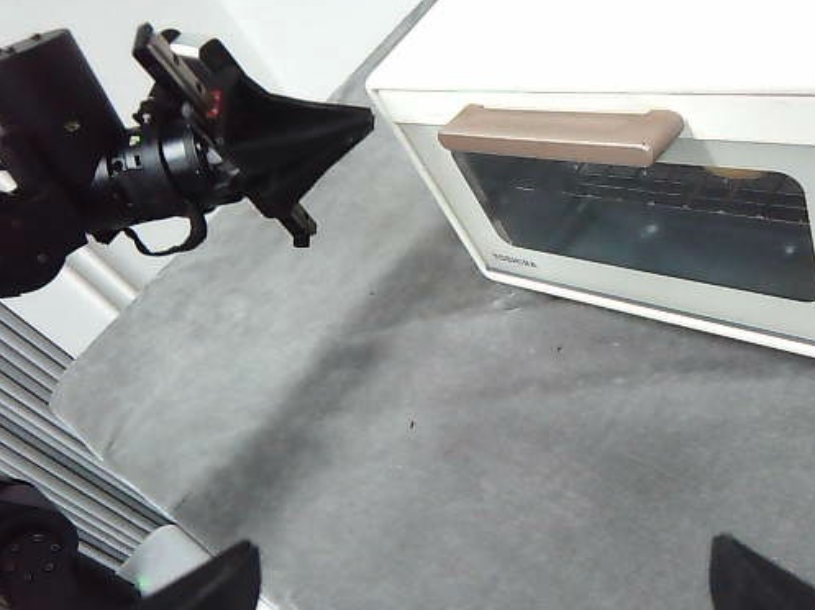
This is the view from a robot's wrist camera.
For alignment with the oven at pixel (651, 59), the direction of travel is right.
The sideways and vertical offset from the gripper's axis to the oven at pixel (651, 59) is 74mm to the right and 87mm up.
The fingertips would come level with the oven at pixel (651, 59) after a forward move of 255mm.
